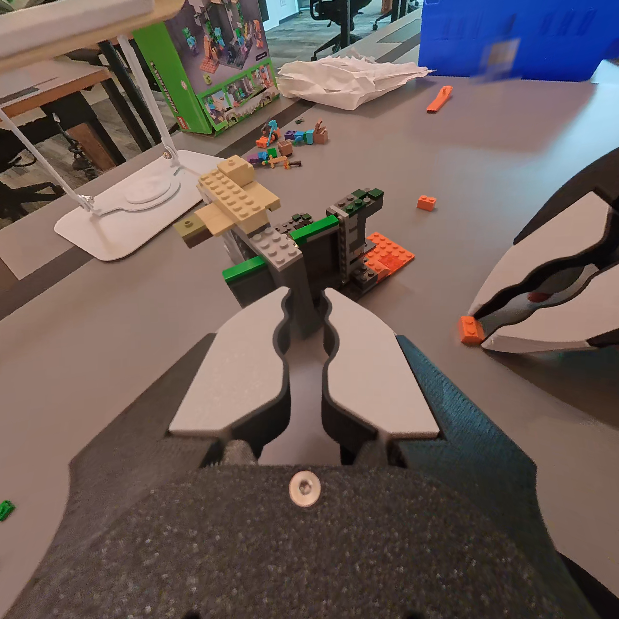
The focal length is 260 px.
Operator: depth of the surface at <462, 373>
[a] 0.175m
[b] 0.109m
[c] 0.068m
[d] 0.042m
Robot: [a]
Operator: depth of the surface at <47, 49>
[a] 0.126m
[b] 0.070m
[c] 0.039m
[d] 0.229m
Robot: [d]
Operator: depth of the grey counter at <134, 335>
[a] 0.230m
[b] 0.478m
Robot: [a]
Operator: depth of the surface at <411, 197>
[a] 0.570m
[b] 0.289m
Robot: [b]
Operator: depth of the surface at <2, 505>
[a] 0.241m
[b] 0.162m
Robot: [b]
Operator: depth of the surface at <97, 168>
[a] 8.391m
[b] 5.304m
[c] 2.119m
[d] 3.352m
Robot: [c]
